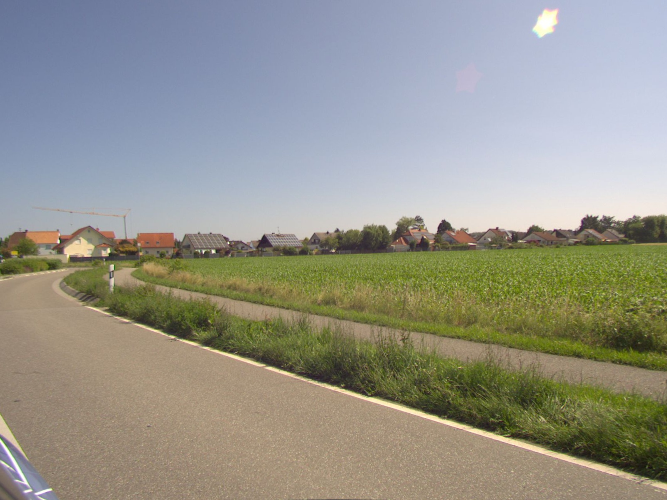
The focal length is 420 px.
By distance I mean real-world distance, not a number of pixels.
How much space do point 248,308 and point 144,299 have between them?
9.08 feet

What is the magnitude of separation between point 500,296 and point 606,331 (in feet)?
27.2

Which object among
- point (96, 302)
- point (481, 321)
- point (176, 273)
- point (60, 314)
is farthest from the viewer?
point (176, 273)

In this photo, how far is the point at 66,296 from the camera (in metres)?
16.2

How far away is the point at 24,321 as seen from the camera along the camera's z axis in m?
9.55

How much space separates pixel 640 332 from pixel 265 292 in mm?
11083

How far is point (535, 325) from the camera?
823 cm

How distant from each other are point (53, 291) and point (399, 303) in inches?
590

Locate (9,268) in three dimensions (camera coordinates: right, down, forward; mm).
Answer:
(-25397, 1429, 33017)

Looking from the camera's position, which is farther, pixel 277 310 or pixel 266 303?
pixel 266 303

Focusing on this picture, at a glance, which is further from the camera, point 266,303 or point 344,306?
point 266,303

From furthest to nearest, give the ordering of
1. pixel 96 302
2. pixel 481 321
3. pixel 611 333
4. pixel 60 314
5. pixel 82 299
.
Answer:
pixel 82 299 → pixel 96 302 → pixel 60 314 → pixel 481 321 → pixel 611 333

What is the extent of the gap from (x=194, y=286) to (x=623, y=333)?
1537 centimetres

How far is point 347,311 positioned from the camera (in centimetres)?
1113

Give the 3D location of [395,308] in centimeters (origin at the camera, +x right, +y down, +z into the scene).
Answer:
(160, 148, 1074)

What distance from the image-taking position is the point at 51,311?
1133 cm

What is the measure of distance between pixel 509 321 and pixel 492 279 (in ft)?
40.5

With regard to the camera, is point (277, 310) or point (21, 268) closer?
point (277, 310)

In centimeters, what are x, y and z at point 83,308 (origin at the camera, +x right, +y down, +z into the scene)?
(-723, 164, 1217)

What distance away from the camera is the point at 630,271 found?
24.0m

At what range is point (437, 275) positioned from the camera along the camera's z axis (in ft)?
79.3

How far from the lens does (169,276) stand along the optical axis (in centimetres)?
2365

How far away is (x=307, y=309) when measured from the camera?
11.6 meters
